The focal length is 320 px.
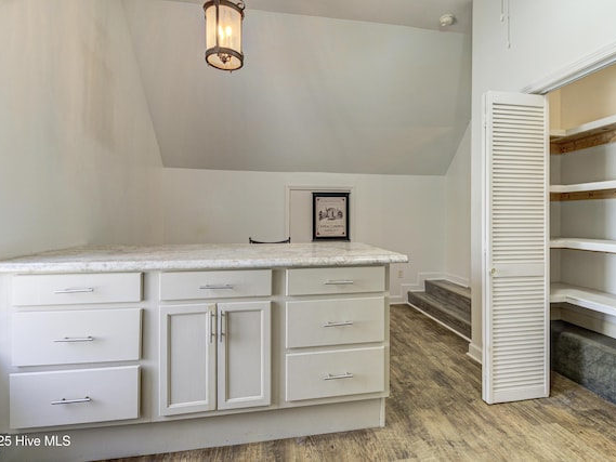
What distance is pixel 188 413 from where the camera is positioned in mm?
1609

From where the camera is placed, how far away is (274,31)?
302 cm

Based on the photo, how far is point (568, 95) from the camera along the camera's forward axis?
254cm

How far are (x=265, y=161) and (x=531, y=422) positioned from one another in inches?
139

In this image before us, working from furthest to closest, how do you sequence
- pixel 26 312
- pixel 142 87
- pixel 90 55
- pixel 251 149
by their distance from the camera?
pixel 251 149 > pixel 142 87 > pixel 90 55 > pixel 26 312

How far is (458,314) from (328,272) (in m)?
2.37

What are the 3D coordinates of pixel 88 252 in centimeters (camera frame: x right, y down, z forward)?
(-124, 12, 185)

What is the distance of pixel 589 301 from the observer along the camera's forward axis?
205 centimetres

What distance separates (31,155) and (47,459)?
1510 mm

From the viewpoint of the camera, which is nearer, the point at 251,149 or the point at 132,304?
the point at 132,304

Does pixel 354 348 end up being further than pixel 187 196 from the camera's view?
No

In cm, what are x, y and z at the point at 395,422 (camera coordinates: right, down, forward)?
(51, 111, 185)

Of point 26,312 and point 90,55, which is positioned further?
point 90,55

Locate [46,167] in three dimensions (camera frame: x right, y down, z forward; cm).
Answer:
(-147, -36, 185)

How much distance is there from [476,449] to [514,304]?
3.03 ft

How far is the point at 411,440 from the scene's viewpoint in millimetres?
1690

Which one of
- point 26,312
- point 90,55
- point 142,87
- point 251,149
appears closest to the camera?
point 26,312

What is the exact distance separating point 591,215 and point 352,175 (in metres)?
2.61

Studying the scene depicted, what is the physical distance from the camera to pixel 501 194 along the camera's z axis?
2037 mm

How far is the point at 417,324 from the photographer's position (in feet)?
11.8

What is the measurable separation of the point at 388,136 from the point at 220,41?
260cm

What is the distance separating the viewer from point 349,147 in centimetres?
404

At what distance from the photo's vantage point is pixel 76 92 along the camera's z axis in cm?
209
